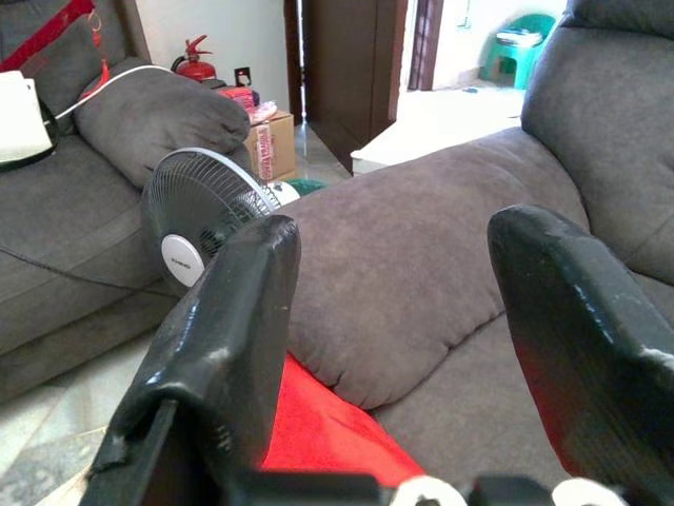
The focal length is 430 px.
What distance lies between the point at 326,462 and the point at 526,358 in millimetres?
377

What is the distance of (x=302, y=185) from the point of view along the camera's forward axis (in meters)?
1.209

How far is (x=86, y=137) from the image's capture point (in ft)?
3.399

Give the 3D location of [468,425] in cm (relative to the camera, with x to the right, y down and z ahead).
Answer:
(14.3, 19.4, 45.4)

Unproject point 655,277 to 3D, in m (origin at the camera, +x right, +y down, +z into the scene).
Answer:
(0.494, 0.053, 0.652)

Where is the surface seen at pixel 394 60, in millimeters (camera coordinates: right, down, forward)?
(182, -561, 1309)

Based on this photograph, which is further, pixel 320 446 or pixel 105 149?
pixel 105 149

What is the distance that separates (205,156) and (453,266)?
1.414 feet

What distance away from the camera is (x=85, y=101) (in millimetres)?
1075

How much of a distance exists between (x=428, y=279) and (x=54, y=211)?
28.45 inches

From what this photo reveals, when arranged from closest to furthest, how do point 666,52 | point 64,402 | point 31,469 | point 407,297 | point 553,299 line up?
point 553,299, point 407,297, point 666,52, point 31,469, point 64,402

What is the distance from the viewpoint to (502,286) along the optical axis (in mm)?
95

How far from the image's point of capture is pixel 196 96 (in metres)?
0.912

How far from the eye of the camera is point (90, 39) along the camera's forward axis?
42.57 inches

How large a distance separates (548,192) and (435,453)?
452 millimetres

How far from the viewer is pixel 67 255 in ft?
2.611

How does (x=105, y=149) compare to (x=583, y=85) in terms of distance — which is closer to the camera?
(x=583, y=85)

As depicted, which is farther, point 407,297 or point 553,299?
point 407,297

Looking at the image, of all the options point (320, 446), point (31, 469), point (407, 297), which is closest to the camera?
point (320, 446)

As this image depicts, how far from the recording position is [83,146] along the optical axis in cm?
102.9

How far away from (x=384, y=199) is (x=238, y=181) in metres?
0.252

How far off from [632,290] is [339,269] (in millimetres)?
416

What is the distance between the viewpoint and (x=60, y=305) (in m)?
0.816
